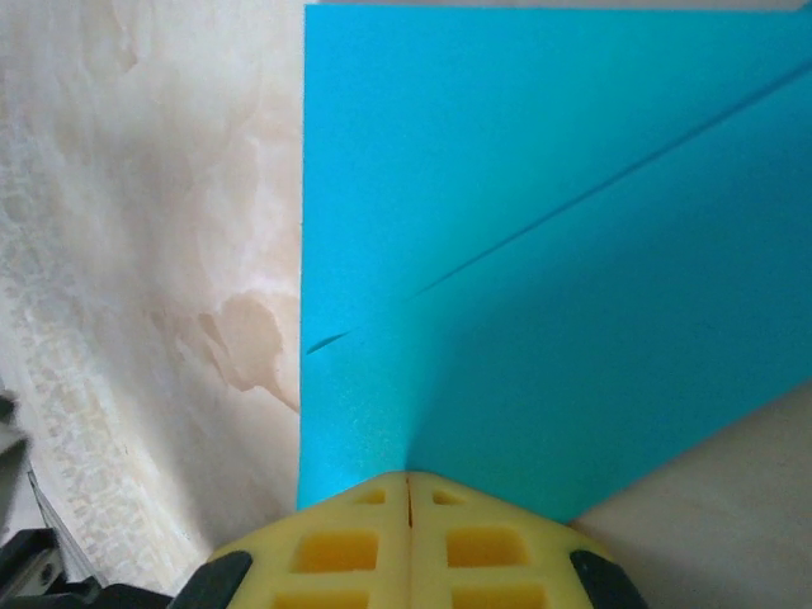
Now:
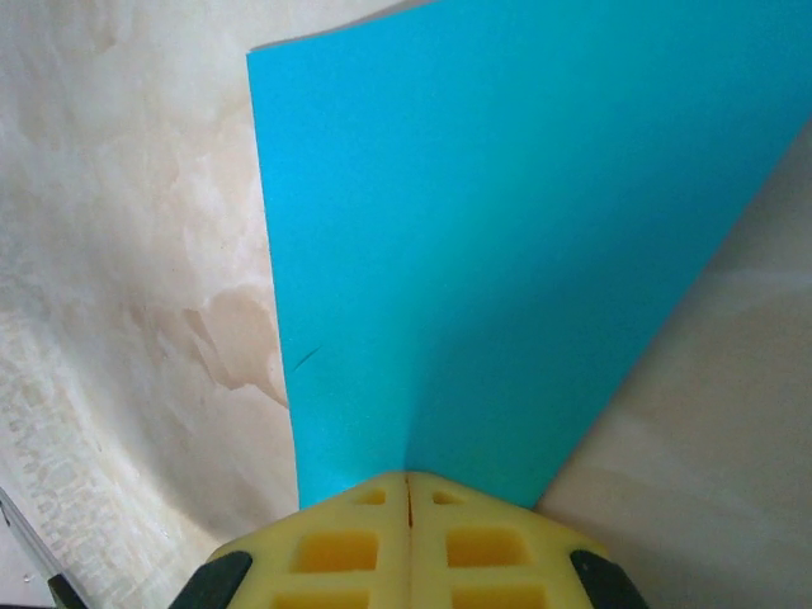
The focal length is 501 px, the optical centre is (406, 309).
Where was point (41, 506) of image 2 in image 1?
[77, 511]
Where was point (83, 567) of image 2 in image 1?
[115, 571]
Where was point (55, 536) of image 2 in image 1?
[89, 540]
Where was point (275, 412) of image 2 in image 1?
[282, 414]
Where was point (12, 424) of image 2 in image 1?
[51, 430]
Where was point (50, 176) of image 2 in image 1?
[82, 191]
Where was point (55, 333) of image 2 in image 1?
[87, 341]
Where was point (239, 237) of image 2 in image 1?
[246, 242]
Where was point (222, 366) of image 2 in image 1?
[234, 368]
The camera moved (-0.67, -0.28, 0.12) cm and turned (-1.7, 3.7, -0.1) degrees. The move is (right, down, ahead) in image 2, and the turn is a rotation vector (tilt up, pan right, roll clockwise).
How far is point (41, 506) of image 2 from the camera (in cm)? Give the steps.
Same point in image 1: (77, 511)
Lens distortion: small
Corrected for the turn = (77, 511) rotated by (1.7, -3.7, 0.1) degrees = (33, 502)
Shift in x = 33 - 41 = -8 px, too small to triangulate
Estimated depth ≈ 38.9 cm
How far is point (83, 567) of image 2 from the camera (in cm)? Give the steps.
Same point in image 1: (115, 571)
Lens distortion: small
Corrected for the turn = (115, 571) rotated by (1.7, -3.7, 0.1) degrees = (74, 562)
Shift in x = 74 - 83 = -9 px, too small to triangulate
Estimated depth ≈ 35.6 cm
